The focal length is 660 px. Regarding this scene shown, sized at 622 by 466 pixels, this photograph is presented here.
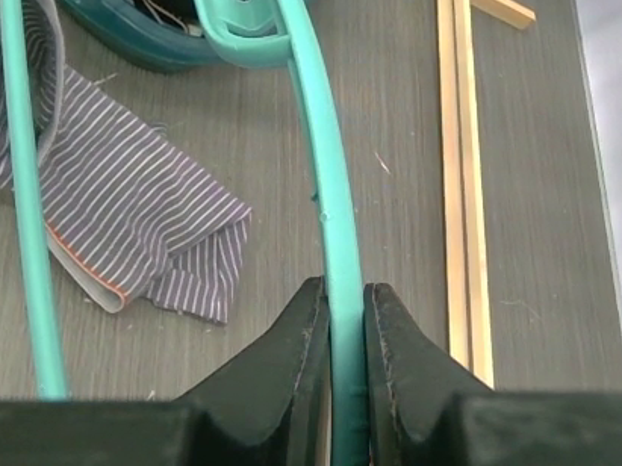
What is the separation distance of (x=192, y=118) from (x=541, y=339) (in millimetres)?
404

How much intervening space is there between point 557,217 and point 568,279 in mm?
72

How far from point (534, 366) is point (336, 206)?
0.578 meters

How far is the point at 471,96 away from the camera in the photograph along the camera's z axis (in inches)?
25.90

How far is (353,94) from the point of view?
62.2cm

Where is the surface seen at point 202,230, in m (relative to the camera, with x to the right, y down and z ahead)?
(-0.081, -0.002, 0.504)

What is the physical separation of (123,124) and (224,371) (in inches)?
16.12

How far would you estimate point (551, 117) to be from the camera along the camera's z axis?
77.1cm

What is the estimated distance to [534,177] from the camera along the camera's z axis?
723 millimetres

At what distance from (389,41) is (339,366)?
1.984ft

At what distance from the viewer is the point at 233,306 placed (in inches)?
19.69

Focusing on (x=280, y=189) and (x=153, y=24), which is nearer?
(x=153, y=24)

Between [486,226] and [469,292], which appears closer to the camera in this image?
[469,292]

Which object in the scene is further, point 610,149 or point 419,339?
point 610,149

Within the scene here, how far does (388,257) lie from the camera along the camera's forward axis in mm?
586

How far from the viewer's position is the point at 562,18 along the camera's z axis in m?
0.849

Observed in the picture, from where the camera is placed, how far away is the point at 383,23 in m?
0.672

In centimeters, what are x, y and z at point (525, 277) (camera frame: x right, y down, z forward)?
(22.5, 4.7, 66.9)

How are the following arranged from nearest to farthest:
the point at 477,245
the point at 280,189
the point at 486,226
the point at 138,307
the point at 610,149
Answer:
the point at 138,307 → the point at 280,189 → the point at 477,245 → the point at 486,226 → the point at 610,149

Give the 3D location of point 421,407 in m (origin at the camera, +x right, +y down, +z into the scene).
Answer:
(0.013, 0.021, 0.077)

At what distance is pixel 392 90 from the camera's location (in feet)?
2.136

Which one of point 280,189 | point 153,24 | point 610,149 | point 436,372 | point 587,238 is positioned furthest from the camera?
point 610,149
